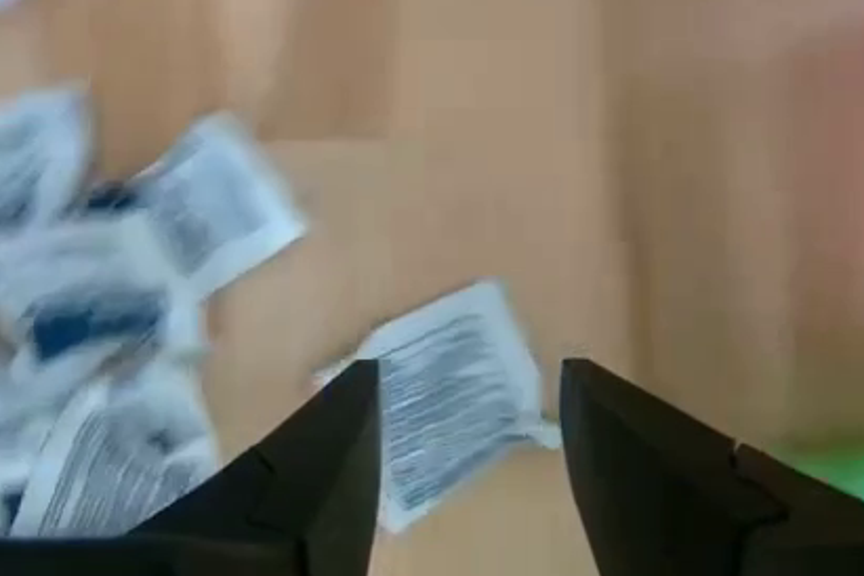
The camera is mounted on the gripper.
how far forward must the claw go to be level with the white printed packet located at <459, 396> Measured along the approach axis, the fingertips are short of the white printed packet located at <459, 396> by 5 centimeters.
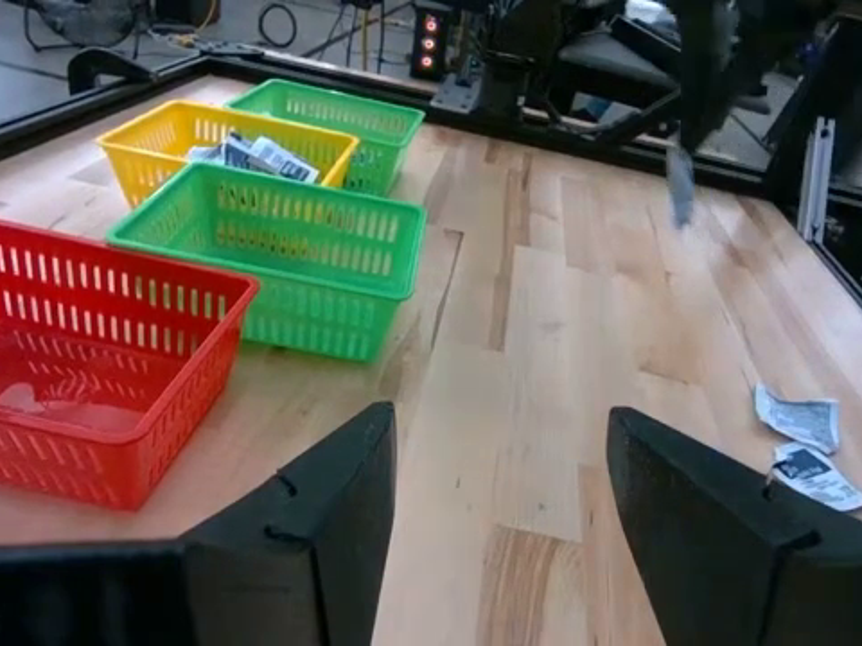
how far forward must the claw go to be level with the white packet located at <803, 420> Measured along the approach axis, the fingertips are short of the white packet located at <803, 420> by 24 centimeters.
